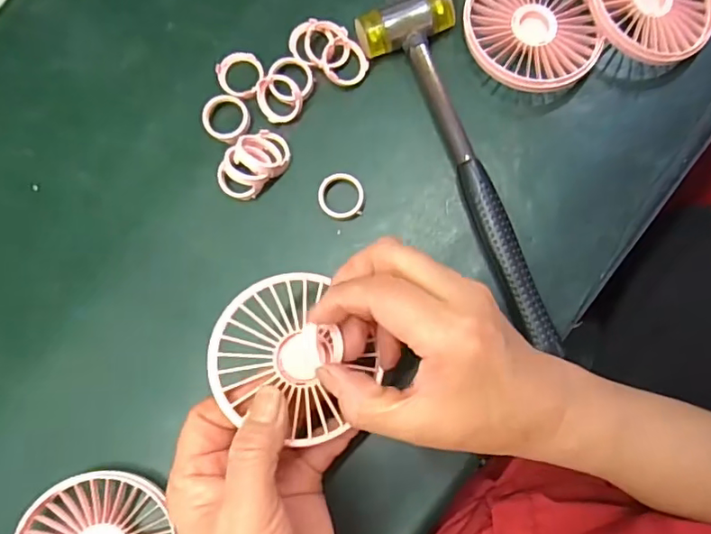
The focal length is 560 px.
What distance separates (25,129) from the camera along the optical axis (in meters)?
0.402

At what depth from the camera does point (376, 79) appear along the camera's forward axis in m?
0.371

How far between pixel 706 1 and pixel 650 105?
79 millimetres

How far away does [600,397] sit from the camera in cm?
26.5

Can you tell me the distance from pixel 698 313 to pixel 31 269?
1.901ft

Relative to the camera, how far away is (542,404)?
251 millimetres

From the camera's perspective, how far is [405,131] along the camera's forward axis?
0.370 m

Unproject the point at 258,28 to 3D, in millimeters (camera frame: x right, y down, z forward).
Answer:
(-57, -151, 387)

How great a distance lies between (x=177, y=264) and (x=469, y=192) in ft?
0.619

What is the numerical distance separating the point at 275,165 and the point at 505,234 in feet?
0.482

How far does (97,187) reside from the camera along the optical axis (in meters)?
0.391

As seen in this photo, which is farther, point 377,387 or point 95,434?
point 95,434

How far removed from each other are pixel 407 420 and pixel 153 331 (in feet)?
0.645

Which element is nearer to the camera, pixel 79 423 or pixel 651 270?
pixel 79 423

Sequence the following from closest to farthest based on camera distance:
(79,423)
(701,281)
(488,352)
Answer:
(488,352)
(79,423)
(701,281)

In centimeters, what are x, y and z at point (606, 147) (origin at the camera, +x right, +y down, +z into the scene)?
(16.5, -7.8, 34.8)

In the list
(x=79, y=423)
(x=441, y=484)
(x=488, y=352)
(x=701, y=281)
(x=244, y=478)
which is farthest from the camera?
(x=701, y=281)

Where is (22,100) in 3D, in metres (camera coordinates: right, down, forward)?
(-0.202, -0.102, 0.405)

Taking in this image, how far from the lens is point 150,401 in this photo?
368mm

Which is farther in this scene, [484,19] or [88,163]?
[88,163]

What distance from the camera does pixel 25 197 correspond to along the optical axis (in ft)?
1.300

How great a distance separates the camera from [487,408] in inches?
9.36

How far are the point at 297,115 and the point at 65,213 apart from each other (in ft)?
0.514
